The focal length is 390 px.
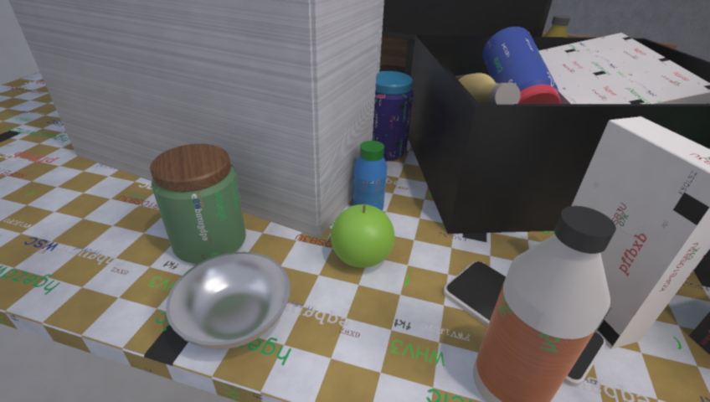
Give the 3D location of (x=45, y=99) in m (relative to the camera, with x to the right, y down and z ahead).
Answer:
(-0.639, -0.210, 0.808)

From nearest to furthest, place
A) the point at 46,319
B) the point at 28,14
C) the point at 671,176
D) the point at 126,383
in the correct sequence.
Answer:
1. the point at 671,176
2. the point at 46,319
3. the point at 28,14
4. the point at 126,383

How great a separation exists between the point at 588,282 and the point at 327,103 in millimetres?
281

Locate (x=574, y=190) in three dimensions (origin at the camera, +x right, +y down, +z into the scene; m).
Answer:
(0.265, -0.013, 0.471)

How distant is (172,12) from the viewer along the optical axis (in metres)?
0.396

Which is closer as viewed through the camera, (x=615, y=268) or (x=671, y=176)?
(x=671, y=176)

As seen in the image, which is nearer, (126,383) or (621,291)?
(621,291)

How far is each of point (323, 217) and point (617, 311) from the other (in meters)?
0.311

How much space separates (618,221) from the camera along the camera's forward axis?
0.340 meters

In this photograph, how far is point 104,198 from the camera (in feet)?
1.754

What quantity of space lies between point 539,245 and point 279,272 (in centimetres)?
24.4

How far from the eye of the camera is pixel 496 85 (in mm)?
458

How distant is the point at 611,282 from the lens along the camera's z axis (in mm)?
355

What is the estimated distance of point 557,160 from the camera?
0.443 metres

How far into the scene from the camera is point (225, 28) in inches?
14.94

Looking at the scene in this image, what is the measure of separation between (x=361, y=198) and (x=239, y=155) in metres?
0.160

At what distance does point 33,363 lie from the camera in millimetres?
1163
